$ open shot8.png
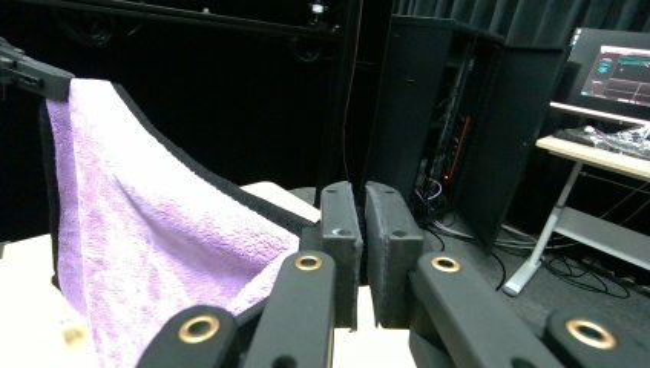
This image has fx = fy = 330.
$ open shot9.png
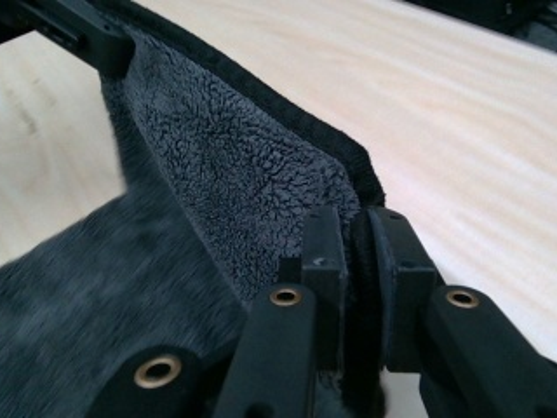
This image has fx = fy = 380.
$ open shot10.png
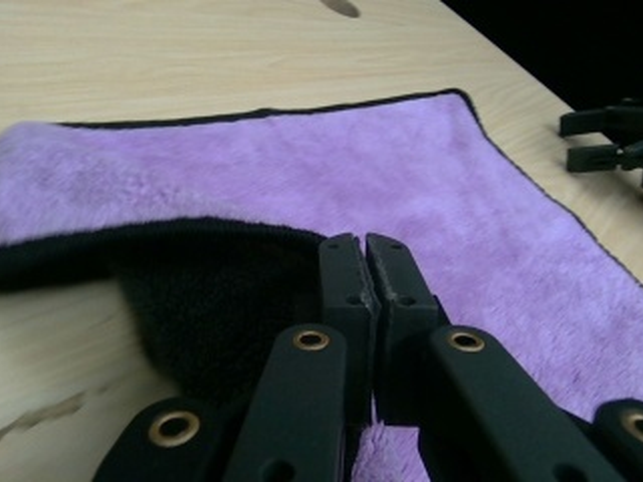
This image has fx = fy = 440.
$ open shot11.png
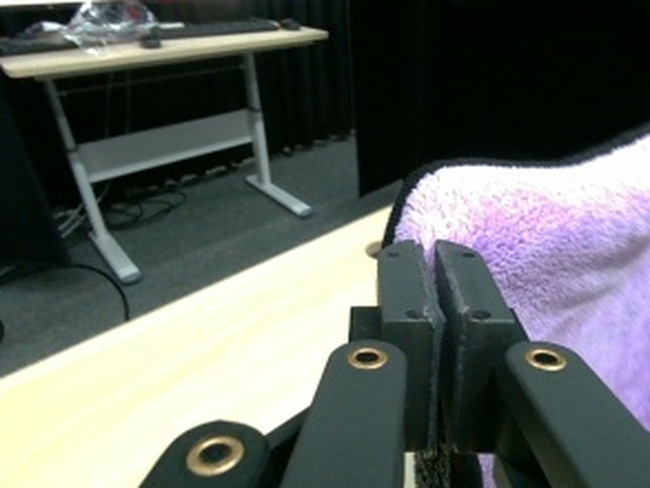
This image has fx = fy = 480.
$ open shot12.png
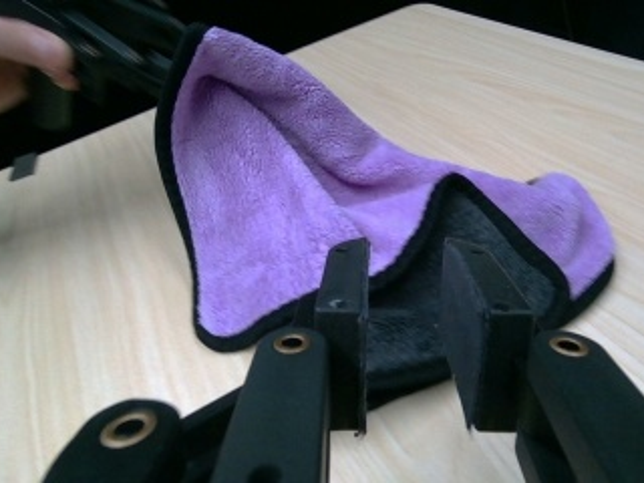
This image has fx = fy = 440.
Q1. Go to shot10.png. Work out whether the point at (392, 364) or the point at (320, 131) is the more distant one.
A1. point at (320, 131)

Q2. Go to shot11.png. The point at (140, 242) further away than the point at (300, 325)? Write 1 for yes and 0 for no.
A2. 1

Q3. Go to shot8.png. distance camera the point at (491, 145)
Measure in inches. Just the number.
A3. 72.7

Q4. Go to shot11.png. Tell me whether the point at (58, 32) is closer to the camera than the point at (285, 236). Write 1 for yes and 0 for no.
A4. 1

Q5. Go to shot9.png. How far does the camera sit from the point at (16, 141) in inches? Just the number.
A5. 12.8

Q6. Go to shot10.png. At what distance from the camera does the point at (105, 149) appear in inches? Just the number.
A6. 7.2

